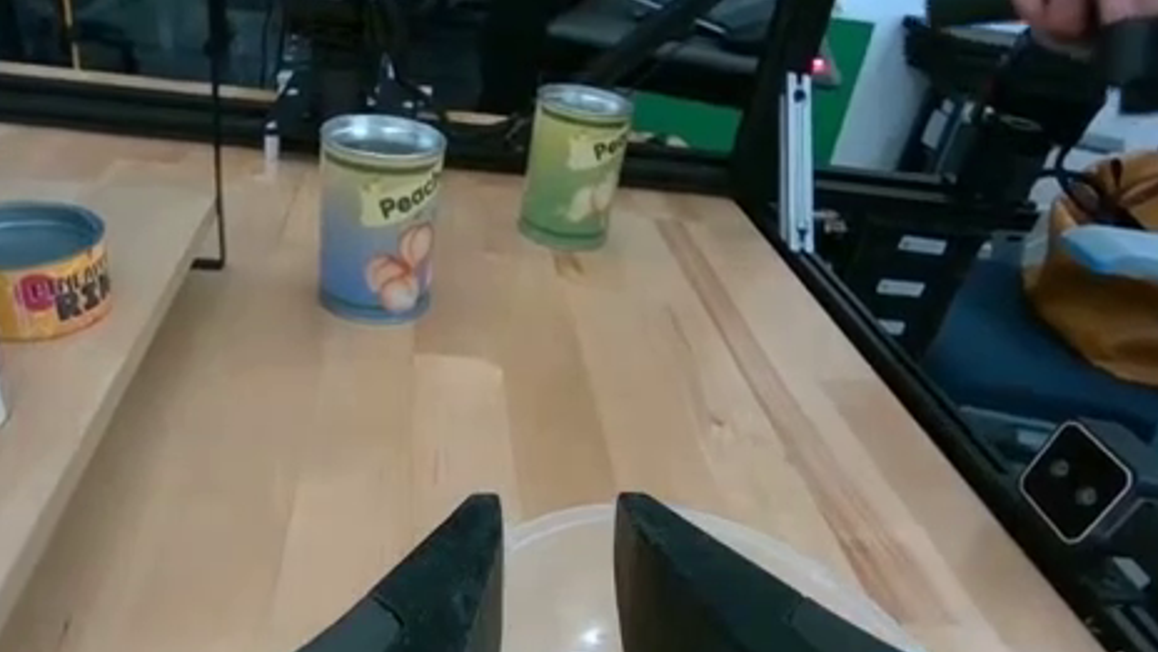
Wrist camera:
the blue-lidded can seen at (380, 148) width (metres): 0.059
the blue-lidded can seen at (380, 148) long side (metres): 0.113
